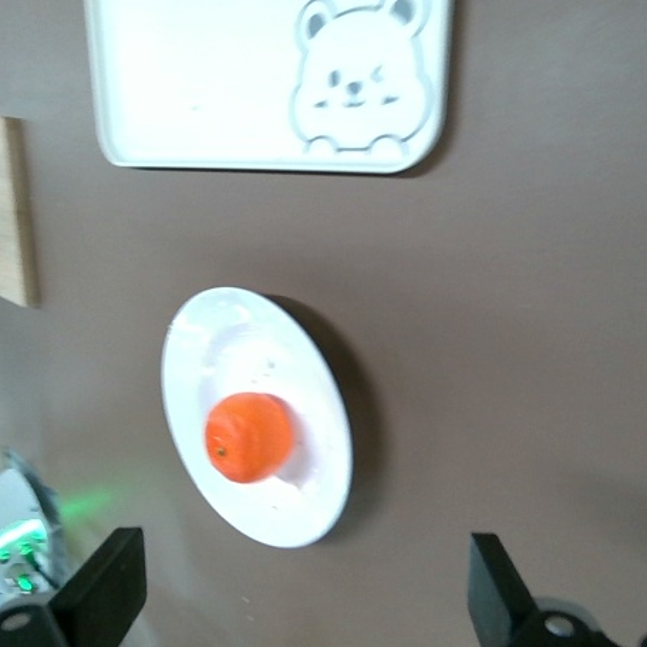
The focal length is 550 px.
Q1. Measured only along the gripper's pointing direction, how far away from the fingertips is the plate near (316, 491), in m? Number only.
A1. 0.274

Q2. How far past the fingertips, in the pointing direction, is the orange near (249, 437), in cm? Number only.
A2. 26.4

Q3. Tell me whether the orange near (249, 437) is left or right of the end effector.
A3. left

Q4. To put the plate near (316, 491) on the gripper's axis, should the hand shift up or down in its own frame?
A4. down

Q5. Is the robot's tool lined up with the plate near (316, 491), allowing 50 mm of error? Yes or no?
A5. no

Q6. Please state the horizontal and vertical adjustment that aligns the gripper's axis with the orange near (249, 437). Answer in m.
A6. left by 0.063, down by 0.044

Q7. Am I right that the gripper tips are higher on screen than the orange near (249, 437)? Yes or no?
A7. no

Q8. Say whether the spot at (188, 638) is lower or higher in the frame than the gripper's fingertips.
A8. lower

